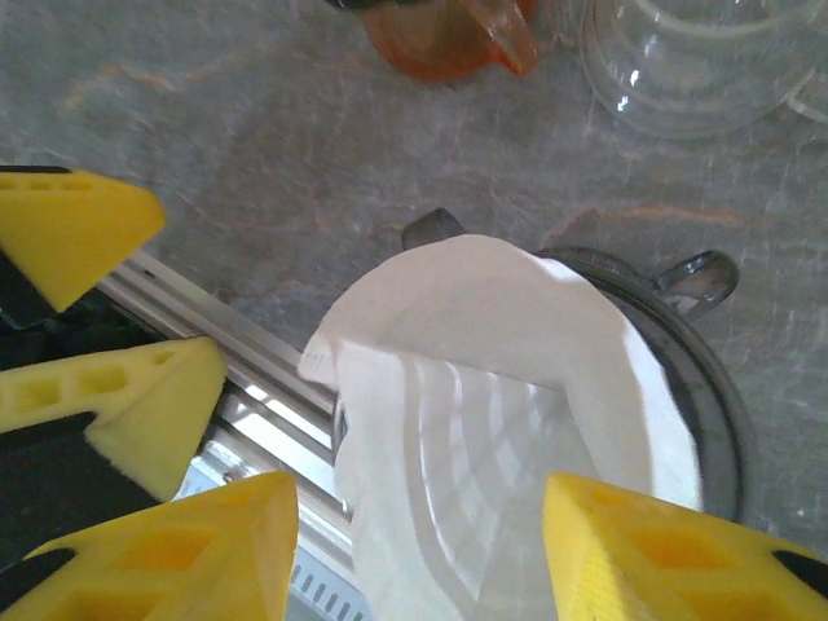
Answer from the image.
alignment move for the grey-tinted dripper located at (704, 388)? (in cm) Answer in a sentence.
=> In its own frame, the gripper should go toward the grey-tinted dripper located at (704, 388) by 6.4 centimeters to the right and 0.6 centimeters up.
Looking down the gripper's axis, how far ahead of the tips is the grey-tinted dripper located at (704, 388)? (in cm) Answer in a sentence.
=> In the gripper's forward direction, the gap from the tips to the grey-tinted dripper located at (704, 388) measures 2.6 centimeters.
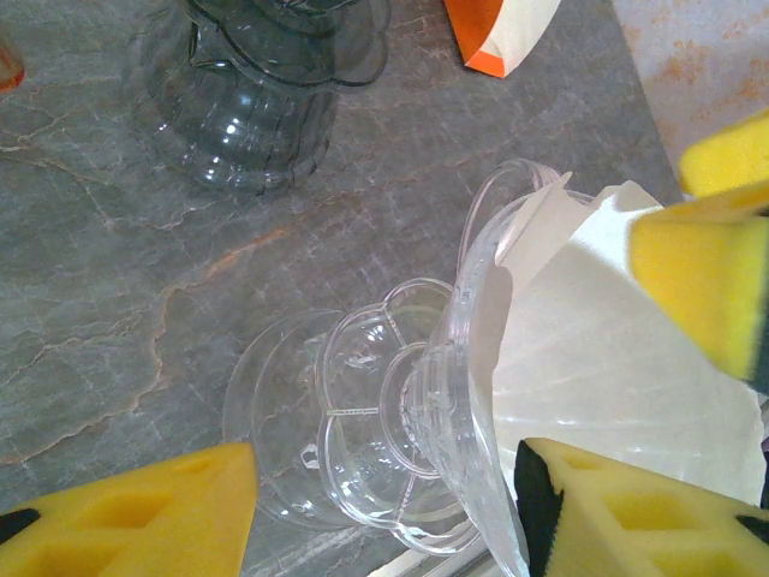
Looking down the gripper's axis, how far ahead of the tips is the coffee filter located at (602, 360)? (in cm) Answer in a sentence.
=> In the gripper's forward direction, the gap from the tips to the coffee filter located at (602, 360) measures 5.8 centimeters.
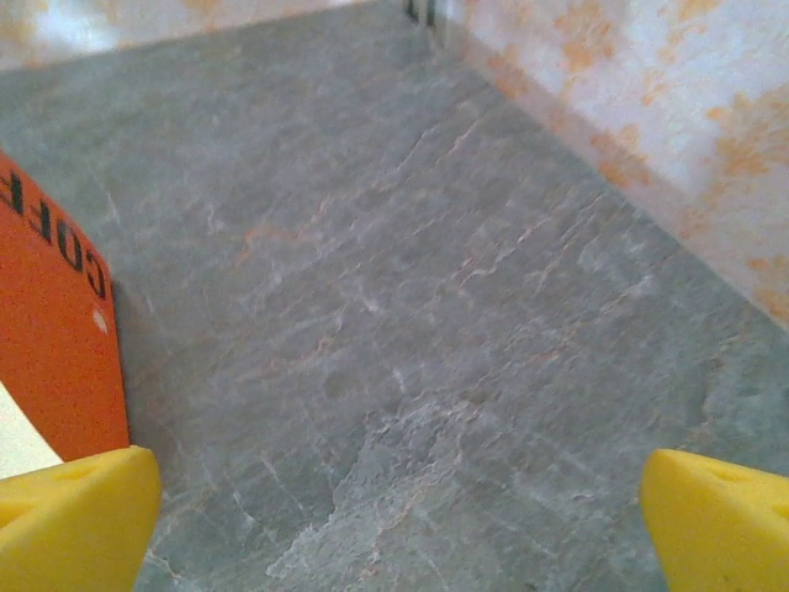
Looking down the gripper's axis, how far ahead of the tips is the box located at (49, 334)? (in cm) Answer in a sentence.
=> In the gripper's forward direction, the gap from the tips to the box located at (49, 334) measures 6.5 centimeters.
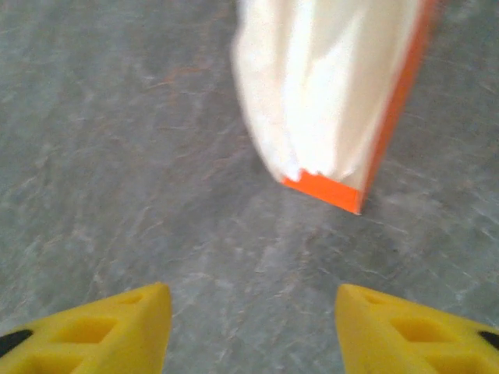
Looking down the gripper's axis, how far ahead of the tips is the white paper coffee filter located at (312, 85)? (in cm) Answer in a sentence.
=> In the gripper's forward direction, the gap from the tips to the white paper coffee filter located at (312, 85) measures 6.9 centimeters.
